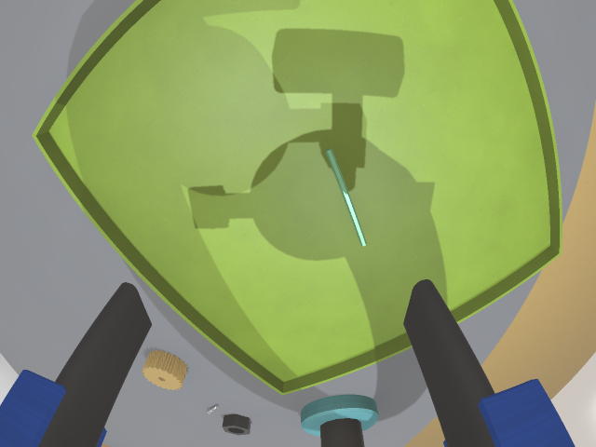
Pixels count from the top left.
- Could you estimate how far the gear at [165, 370] is from the camera (metres)?
- Maybe 0.207 m.
- Tell me which of the tray at [257, 185] and the nut at [237, 423] sits nearer to the lens.
- That would be the tray.
- Is it the case that the point at [381, 96] lies farther from the camera than the point at [41, 261]?
- no
- how far away is the point at [278, 81] from the camera in this shot
In metres, please.
- About 0.124 m.
- Is the camera closer to the point at [439, 304] than to the point at [504, 104]?
- yes
- what depth is the point at [476, 39] at
In metres, please.
- Close to 0.109 m.
- Taking depth into account, what's the distance between the nut at [237, 423] and the tray at [257, 185] (metres)?
- Around 0.291 m, point to point.
